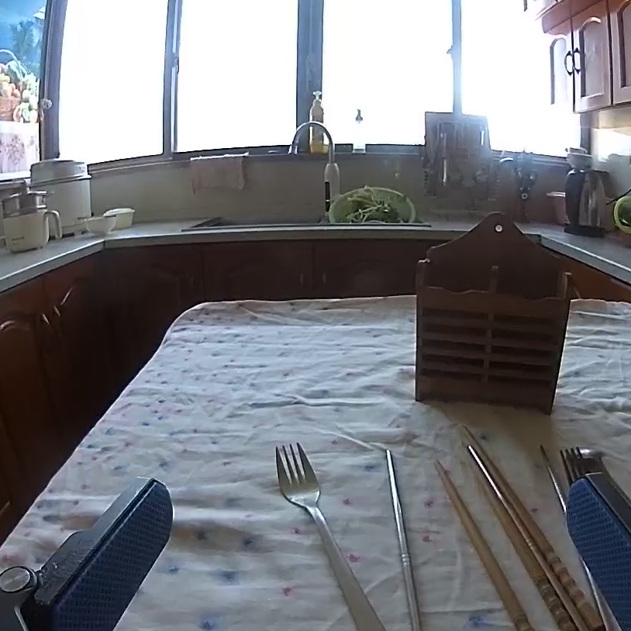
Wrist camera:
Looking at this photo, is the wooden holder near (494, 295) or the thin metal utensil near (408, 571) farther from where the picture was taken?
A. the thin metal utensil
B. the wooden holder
B
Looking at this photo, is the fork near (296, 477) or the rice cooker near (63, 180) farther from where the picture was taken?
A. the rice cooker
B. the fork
A
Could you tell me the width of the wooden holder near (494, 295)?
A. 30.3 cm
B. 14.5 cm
B
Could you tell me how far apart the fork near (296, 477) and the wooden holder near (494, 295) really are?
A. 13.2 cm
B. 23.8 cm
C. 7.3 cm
B
